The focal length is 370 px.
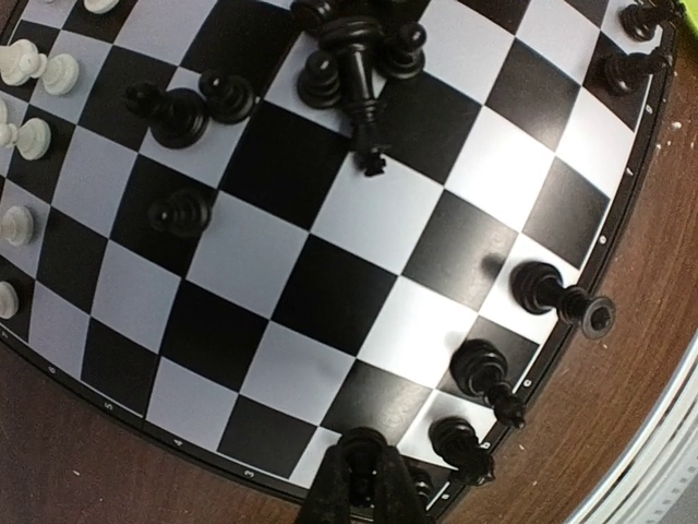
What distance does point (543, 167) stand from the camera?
113 mm

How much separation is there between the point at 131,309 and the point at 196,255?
1.33 inches

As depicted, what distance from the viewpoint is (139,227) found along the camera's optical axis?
108 millimetres

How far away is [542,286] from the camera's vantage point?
0.362 feet

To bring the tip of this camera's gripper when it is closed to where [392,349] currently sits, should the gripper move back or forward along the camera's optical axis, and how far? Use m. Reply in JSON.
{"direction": "forward", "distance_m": 0.029}

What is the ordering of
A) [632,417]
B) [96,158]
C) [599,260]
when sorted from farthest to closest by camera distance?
1. [632,417]
2. [599,260]
3. [96,158]

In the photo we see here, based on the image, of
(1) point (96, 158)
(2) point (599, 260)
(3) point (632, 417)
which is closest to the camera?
(1) point (96, 158)

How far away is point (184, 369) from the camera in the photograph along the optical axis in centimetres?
11.9

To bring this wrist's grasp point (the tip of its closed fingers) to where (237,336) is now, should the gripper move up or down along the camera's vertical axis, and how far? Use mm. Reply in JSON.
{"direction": "up", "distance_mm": 32}

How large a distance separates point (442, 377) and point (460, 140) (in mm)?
81

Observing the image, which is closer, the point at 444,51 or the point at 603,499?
the point at 444,51

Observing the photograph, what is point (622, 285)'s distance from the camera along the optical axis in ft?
0.471

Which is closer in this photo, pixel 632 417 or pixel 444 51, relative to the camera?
pixel 444 51

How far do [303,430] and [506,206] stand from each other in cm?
10.7

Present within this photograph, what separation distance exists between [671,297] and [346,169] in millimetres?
182

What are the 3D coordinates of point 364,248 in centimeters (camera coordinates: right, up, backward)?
(0.2, 0.8, -11.5)

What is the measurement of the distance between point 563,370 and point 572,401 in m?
0.021

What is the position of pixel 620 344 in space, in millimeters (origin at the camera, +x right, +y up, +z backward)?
(131, -36, -150)

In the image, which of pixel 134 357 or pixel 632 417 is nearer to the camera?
pixel 134 357

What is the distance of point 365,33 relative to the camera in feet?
0.279

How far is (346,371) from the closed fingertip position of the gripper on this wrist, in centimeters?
3.6

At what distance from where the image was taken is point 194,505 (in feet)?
0.498

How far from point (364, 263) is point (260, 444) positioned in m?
0.080

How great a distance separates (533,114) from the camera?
109 mm

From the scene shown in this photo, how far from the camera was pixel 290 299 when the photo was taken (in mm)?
116

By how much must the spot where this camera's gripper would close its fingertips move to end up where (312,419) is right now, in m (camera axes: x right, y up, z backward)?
(-0.018, 0.000, -0.033)

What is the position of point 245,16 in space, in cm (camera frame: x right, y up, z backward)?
(-3.7, 8.3, -9.6)
